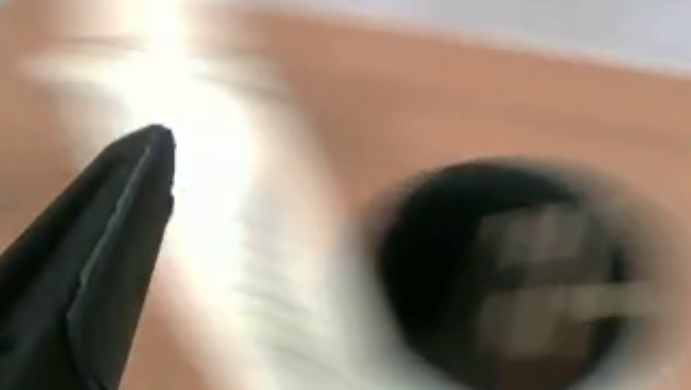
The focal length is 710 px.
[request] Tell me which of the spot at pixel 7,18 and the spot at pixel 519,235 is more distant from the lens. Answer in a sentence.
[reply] When the spot at pixel 7,18 and the spot at pixel 519,235 are compared by camera distance, the farther is the spot at pixel 7,18.
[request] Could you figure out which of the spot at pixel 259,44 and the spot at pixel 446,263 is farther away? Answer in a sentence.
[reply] Of the spot at pixel 259,44 and the spot at pixel 446,263, the one with the larger depth is the spot at pixel 259,44.
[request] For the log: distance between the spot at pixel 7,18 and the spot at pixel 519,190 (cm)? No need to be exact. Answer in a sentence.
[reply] The distance separating the spot at pixel 7,18 and the spot at pixel 519,190 is roughly 88 cm.
